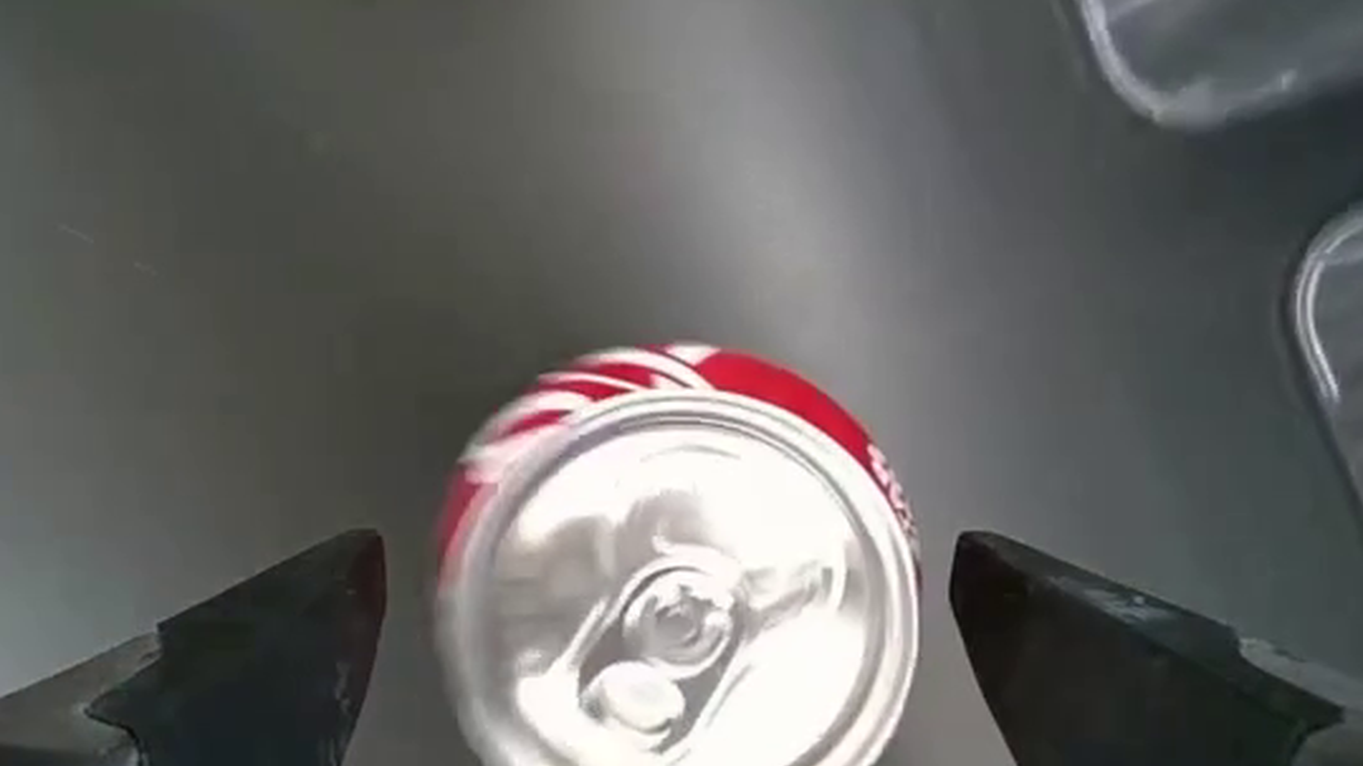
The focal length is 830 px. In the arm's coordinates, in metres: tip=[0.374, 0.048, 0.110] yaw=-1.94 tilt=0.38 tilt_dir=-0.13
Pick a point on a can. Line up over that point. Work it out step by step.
Can: at (676, 597)
Going straight down, the gripper lands at: (669, 572)
Gap right in the picture ≈ 0.001 m
Gap up in the picture ≈ -0.002 m
Picture right, in the arm's axes = (cos(yaw), sin(yaw)) = (cos(-1.94), sin(-1.94)) = (-0.361, -0.933)
Picture up, in the arm's axes = (-sin(yaw), cos(yaw)) = (0.933, -0.361)
Move = gap right × picture right + gap up × picture up = 0.001 × (-0.361, -0.933) + (-0.002) × (0.933, -0.361) = (-0.002, 0.000) m
Goal = tip + move = (0.374, 0.048) + (-0.002, 0.000) = (0.372, 0.048) m
Distance to move = √((-0.002)² + 0.000²) = 0.002 m
Lined up already (within 0.02 m)? 0.002 < 0.02, so yes
